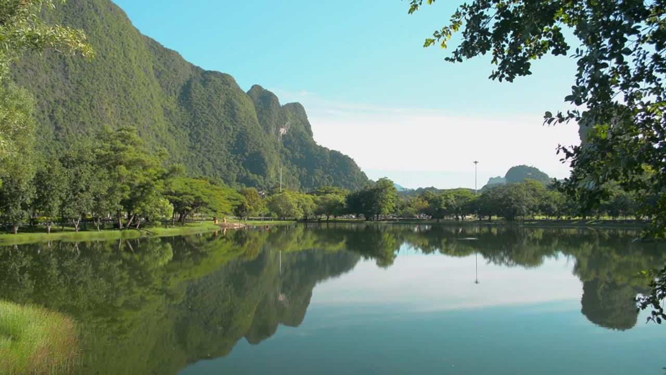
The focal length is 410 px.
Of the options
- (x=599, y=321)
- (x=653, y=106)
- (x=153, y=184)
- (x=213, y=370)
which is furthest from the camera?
(x=153, y=184)

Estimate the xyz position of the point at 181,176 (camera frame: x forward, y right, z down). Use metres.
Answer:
(54.03, -19.75, -1.46)

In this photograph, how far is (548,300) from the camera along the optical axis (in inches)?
534

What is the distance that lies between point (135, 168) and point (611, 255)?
39.8 metres

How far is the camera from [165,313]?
11.5m

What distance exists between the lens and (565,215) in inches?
2530

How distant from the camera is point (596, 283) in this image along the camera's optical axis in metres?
16.0

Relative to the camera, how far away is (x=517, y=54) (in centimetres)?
439

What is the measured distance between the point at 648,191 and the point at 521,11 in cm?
221

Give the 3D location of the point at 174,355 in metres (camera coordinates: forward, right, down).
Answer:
(8.41, -3.22, 3.42)

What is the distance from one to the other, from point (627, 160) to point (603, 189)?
375 millimetres

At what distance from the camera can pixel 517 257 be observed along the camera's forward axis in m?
25.0

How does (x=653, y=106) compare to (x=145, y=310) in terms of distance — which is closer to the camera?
(x=653, y=106)

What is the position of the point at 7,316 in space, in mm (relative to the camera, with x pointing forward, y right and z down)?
(8703, -6850, 2710)

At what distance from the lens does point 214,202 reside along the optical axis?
5547 cm

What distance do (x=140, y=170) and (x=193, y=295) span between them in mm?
31419

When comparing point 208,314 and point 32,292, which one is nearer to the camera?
point 208,314

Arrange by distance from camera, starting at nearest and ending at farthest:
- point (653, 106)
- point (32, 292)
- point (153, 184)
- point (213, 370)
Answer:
point (653, 106) < point (213, 370) < point (32, 292) < point (153, 184)

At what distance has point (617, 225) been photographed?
177ft

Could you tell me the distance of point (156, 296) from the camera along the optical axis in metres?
13.9

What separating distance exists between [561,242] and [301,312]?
2922 centimetres

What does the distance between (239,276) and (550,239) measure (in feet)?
102

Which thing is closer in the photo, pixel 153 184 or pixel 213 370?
pixel 213 370
